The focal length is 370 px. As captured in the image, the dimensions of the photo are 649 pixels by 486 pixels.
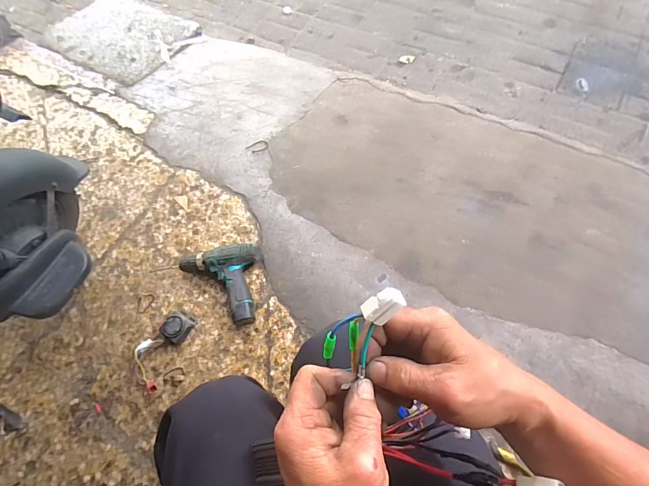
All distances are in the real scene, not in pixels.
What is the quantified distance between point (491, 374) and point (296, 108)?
43.84 inches

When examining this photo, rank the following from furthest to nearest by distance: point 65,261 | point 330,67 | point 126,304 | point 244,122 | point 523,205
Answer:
point 330,67 > point 244,122 > point 523,205 > point 126,304 > point 65,261

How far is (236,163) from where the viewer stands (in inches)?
41.19

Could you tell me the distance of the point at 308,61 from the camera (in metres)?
1.38

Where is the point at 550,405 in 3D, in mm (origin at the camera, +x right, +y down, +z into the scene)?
(153, 110, 243)

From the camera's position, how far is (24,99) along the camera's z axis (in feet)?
4.04

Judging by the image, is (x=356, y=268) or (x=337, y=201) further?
(x=337, y=201)

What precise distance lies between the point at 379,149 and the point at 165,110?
27.02 inches

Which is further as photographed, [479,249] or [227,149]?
[227,149]

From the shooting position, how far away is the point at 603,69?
1.23 meters

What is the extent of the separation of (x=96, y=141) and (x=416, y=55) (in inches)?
43.95

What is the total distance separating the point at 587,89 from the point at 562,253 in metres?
0.69

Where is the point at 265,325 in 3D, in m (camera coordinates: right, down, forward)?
(-0.133, 0.187, 0.836)

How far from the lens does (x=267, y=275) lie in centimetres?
89.0

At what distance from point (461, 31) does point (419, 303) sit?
1.14m

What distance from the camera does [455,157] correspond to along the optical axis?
1.07 meters

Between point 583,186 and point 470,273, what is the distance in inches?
18.18

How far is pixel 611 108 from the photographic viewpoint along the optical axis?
1.14 metres

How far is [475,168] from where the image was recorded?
3.396ft

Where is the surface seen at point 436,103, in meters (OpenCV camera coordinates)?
(0.378, -0.471, 1.221)

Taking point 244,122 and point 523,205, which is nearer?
point 523,205

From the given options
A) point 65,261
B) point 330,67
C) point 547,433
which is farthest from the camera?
point 330,67

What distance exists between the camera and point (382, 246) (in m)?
0.91
